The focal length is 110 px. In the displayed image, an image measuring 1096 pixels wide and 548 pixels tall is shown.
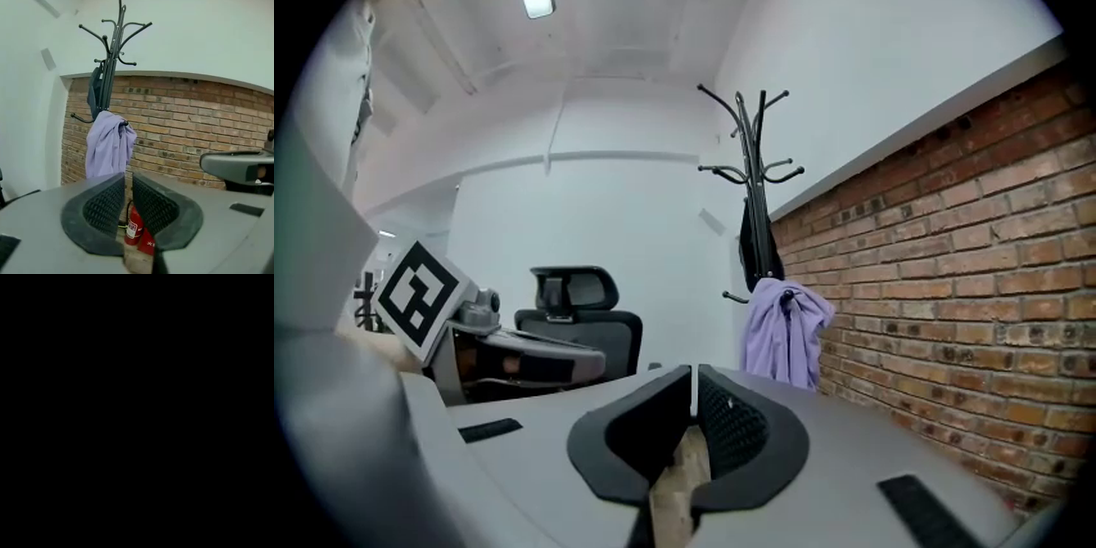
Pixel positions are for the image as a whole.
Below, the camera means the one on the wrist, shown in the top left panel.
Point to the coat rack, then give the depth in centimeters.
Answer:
(118, 35), 40.5 centimeters

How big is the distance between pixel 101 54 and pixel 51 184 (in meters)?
1.43

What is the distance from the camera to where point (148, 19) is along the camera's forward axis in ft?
1.99

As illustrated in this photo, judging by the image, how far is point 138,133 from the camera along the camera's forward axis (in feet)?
2.83

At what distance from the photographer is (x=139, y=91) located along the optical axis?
0.83 metres

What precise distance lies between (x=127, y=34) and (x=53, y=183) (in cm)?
165.6

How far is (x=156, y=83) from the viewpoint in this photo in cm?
79.3

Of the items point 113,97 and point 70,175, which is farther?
point 70,175

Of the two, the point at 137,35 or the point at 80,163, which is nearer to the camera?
the point at 137,35

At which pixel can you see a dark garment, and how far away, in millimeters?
(94, 92), 458 millimeters

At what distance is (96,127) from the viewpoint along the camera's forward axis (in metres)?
0.42

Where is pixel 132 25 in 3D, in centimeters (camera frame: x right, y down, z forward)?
(-1.5, -90.3, 64.0)

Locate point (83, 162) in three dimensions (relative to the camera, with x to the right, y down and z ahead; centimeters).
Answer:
(-51.4, 26.0, 101.2)

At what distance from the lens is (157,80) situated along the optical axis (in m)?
0.79

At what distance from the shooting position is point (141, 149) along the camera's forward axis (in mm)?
867

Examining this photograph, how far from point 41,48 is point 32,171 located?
4.017 ft

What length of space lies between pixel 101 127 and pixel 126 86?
583mm

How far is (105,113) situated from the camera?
0.44 m
